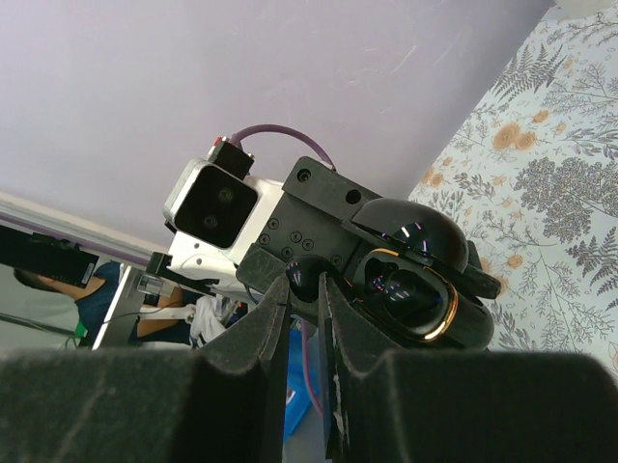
Q1. Please tell me the depth of pixel (232, 395) as seen from the camera. [inches] Round it.
A1. 2 inches

Q2. Report the point-to-point distance between pixel (499, 327) and pixel (423, 285). [inches] Round it.
A2. 17 inches

Q3. How far would I have to move to get from pixel (194, 416) to pixel (472, 233) in a straight line (inches)? Round it.
A3. 23 inches

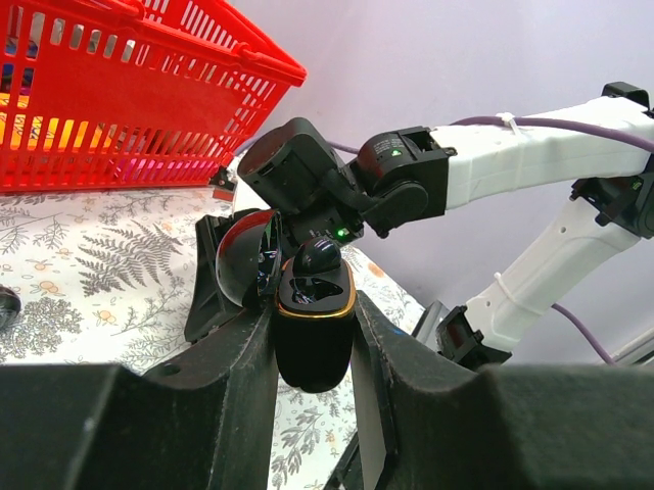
Q4. Please tell me the depth of pixel (213, 263) as seen from the camera. [inches] Round it.
A4. 15 inches

Q5. Report the point-to-point distance between pixel (213, 263) and pixel (118, 226). [inches] Round it.
A5. 7 inches

Q6. How far would I have to move to get from pixel (347, 223) to pixel (34, 324) in a straight line (inches)? Round it.
A6. 11 inches

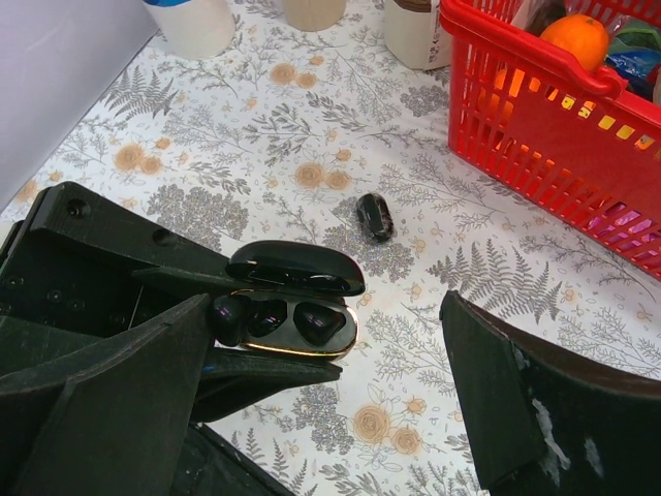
Q7. Please tell me the depth of pixel (123, 84) as seen from the camera. [inches] Round it.
A7. 26 inches

Q8. Report the point-to-point distance between pixel (123, 84) and pixel (32, 331). [inches] Round it.
A8. 25 inches

Q9. How far would I have to move to get from pixel (368, 178) to pixel (331, 476) in a straight line (inches)? Round it.
A9. 14 inches

